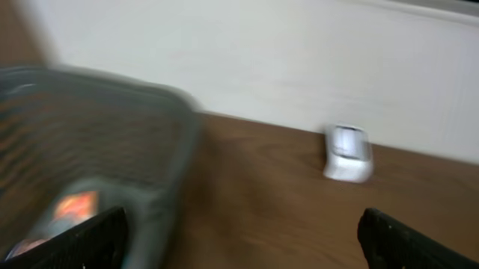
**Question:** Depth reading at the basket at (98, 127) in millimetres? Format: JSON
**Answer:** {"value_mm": 400}

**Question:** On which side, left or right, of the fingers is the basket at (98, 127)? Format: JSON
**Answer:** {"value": "left"}

